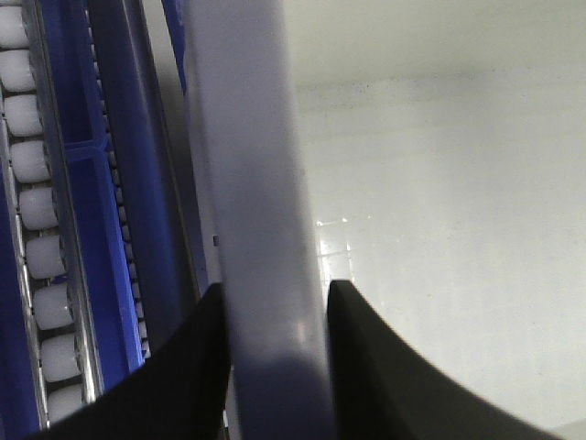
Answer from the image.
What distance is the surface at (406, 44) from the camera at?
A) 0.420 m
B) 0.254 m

B) 0.254 m

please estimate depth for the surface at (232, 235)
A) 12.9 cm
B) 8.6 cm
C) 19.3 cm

B) 8.6 cm

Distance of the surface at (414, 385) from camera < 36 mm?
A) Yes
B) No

B) No

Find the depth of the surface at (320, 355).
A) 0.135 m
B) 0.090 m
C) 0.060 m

B) 0.090 m

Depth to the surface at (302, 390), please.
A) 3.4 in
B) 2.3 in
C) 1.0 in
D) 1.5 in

A) 3.4 in

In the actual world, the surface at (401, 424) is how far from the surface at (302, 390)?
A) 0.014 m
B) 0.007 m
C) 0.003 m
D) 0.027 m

D) 0.027 m

